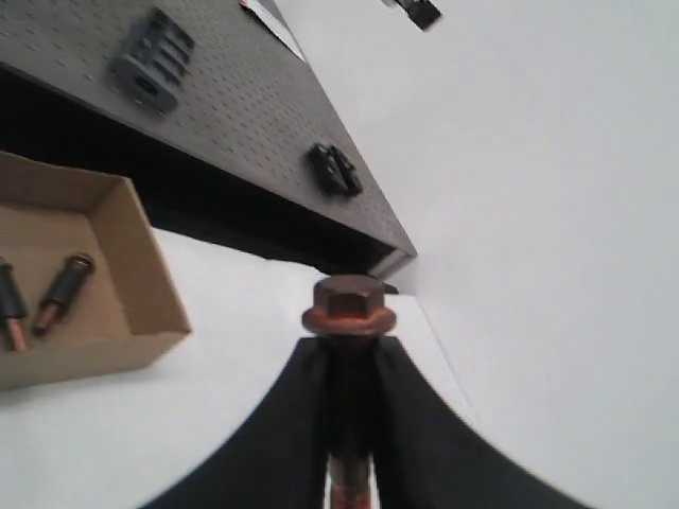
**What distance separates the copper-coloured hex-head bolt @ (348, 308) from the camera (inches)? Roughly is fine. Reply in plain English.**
I'd say 4 inches.

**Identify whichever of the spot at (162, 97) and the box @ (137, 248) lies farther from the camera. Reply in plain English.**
The more distant is the spot at (162, 97).

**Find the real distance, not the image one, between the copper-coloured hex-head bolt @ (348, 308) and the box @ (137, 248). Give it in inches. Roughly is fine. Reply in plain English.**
roughly 13 inches

